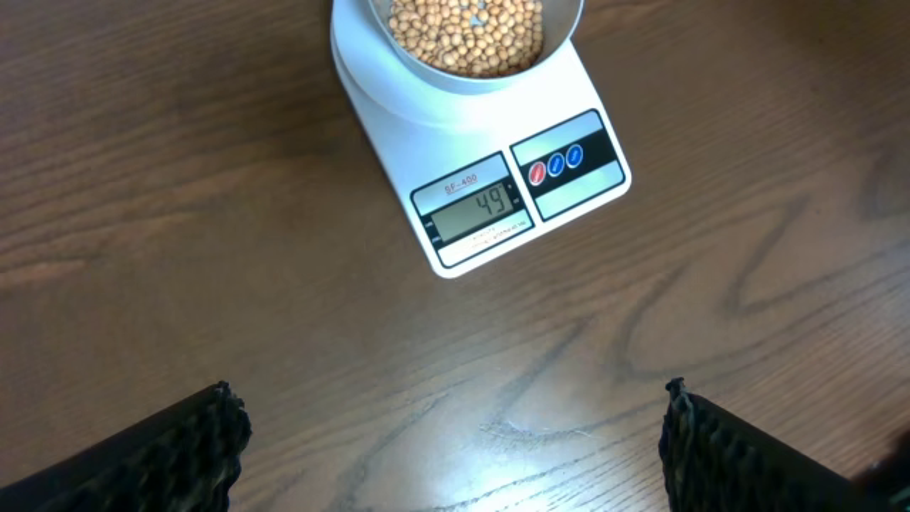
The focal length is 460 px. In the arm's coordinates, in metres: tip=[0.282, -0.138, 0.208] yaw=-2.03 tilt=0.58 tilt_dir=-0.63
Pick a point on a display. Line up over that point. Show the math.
Display: pixel (481, 206)
Where the gripper would land: (420, 342)
Error right in the picture ≈ 0.037 m
Error up in the picture ≈ 0.088 m
Picture right, in the arm's axes = (cos(yaw), sin(yaw)) = (cos(-2.03), sin(-2.03)) = (-0.443, -0.896)
Picture up, in the arm's axes = (-sin(yaw), cos(yaw)) = (0.896, -0.443)
Move = error right × picture right + error up × picture up = 0.037 × (-0.443, -0.896) + 0.088 × (0.896, -0.443) = (0.062, -0.072) m
New position = tip + move = (0.282, -0.138) + (0.062, -0.072) = (0.344, -0.210) m
Distance to move = √(0.062² + (-0.072)²) = 0.095 m
Lined up already (within 0.02 m)? 0.095 ≥ 0.02, so no
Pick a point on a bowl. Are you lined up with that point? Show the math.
Bowl: pixel (452, 80)
Where the gripper would land: (420, 342)
Error right in the picture ≈ 0.011 m
Error up in the picture ≈ 0.142 m
Picture right, in the arm's axes = (cos(yaw), sin(yaw)) = (cos(-2.03), sin(-2.03)) = (-0.443, -0.896)
Picture up, in the arm's axes = (-sin(yaw), cos(yaw)) = (0.896, -0.443)
Move = error right × picture right + error up × picture up = 0.011 × (-0.443, -0.896) + 0.142 × (0.896, -0.443) = (0.122, -0.073) m
New position = tip + move = (0.282, -0.138) + (0.122, -0.073) = (0.404, -0.211) m
Distance to move = √(0.122² + (-0.073)²) = 0.142 m
Lined up (within 0.02 m)? 0.142 ≥ 0.02, so no
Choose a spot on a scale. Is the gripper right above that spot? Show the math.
Scale: pixel (504, 161)
Where the gripper would land: (420, 342)
Error right in the picture ≈ 0.052 m
Error up in the picture ≈ 0.119 m
Picture right, in the arm's axes = (cos(yaw), sin(yaw)) = (cos(-2.03), sin(-2.03)) = (-0.443, -0.896)
Picture up, in the arm's axes = (-sin(yaw), cos(yaw)) = (0.896, -0.443)
Move = error right × picture right + error up × picture up = 0.052 × (-0.443, -0.896) + 0.119 × (0.896, -0.443) = (0.084, -0.099) m
New position = tip + move = (0.282, -0.138) + (0.084, -0.099) = (0.366, -0.237) m
Distance to move = √(0.084² + (-0.099)²) = 0.130 m
Lined up (within 0.02 m)? 0.130 ≥ 0.02, so no
